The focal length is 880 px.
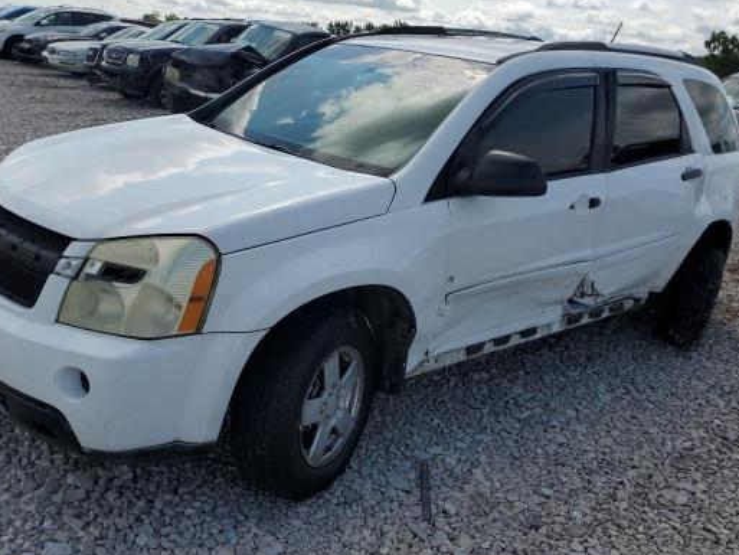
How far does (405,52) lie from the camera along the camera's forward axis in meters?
4.34

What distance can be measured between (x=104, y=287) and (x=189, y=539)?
3.16ft

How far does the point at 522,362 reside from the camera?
16.4ft

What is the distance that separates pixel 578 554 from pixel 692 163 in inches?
104

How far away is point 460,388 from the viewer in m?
4.58

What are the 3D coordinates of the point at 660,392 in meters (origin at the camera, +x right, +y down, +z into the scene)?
(1.61, 0.64, 4.89)

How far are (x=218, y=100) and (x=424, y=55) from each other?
1088mm

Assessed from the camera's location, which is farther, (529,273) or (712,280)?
(712,280)

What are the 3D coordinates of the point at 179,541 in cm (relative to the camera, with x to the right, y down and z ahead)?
(-67, 93, 309)

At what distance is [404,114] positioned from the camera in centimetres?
382

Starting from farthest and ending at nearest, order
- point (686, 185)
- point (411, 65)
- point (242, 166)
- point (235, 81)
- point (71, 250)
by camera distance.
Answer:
point (235, 81), point (686, 185), point (411, 65), point (242, 166), point (71, 250)

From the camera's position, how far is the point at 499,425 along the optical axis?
4.24 meters

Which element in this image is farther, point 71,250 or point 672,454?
point 672,454

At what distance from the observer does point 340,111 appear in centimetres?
402

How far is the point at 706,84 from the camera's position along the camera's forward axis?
541 centimetres

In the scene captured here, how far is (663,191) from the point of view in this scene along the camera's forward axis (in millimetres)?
4789

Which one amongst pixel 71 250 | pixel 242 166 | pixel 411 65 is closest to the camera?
pixel 71 250

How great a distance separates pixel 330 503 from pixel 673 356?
2.88m

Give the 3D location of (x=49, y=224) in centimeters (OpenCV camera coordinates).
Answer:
(-109, -18, 298)

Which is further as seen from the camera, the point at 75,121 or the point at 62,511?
the point at 75,121

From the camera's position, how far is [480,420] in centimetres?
427

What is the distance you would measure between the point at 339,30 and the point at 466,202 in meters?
17.1

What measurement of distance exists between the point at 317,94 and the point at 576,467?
211cm
